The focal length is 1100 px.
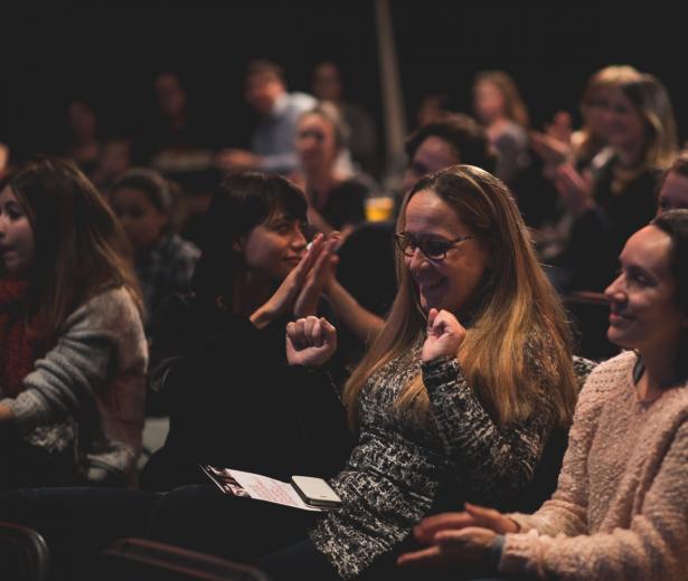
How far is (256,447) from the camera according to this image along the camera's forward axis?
105 inches

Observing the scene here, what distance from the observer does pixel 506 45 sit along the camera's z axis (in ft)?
33.1

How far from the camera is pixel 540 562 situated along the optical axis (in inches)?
72.2

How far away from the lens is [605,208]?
421cm

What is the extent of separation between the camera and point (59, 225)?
2.98 metres

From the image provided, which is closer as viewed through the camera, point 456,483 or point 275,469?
point 456,483

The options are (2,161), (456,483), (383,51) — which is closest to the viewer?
(456,483)

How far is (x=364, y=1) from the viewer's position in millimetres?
10562

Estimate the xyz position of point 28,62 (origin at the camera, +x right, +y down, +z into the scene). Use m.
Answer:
(-2.66, -1.93, 9.30)

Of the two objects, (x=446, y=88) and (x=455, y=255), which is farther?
(x=446, y=88)

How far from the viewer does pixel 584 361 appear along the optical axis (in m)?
2.35

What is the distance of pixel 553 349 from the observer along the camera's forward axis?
7.34 ft

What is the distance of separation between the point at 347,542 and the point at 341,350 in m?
0.77

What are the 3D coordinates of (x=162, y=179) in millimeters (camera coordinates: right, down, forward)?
(-741, -455, 4512)

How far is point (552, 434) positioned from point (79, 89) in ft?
25.9

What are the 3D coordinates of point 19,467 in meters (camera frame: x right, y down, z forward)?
(-0.83, 0.46, 2.84)

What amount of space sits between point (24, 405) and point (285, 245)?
0.79 meters

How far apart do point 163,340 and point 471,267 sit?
3.37 ft

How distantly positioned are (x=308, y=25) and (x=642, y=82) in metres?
6.49

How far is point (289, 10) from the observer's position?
10.4 metres

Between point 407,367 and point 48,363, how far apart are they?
106 cm

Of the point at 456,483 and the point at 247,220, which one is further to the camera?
the point at 247,220

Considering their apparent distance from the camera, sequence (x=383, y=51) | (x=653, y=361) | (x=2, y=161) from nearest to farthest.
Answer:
1. (x=653, y=361)
2. (x=2, y=161)
3. (x=383, y=51)
